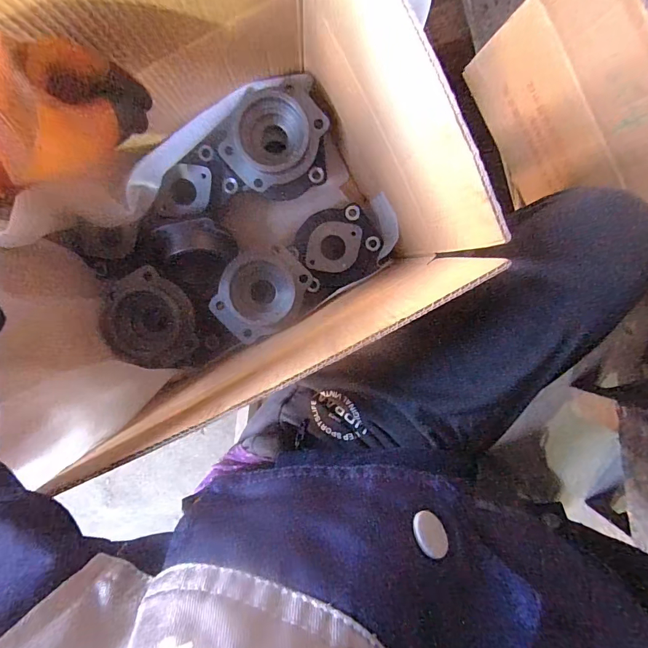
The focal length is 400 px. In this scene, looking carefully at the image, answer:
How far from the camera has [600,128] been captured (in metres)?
0.442

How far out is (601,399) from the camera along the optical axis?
0.809m

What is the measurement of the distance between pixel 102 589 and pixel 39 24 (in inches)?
12.74

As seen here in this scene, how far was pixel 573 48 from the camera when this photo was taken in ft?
1.379

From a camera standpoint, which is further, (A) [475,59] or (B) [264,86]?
(A) [475,59]

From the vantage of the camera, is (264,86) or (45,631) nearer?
(45,631)

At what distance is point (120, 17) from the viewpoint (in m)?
0.284

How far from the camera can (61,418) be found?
354 mm

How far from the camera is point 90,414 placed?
1.224 ft

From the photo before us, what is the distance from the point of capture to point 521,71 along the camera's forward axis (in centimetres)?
49.4

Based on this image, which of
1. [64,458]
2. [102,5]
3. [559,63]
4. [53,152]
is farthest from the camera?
[559,63]

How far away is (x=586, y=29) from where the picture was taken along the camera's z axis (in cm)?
39.6

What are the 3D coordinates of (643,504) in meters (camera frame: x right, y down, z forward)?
(0.563, 0.318, 0.701)

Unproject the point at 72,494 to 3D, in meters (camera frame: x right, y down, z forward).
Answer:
(-0.406, 0.275, 0.641)

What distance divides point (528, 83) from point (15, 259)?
2.060ft

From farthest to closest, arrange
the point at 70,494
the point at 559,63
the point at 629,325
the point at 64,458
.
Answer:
the point at 629,325 → the point at 70,494 → the point at 559,63 → the point at 64,458

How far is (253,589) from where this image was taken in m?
0.111

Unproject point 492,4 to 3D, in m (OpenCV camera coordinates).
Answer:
(0.254, -0.480, 0.598)

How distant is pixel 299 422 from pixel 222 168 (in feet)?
1.146

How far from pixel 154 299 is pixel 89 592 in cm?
41.9

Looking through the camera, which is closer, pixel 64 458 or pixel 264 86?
pixel 64 458

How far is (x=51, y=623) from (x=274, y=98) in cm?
48.6

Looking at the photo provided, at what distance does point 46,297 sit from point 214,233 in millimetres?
198
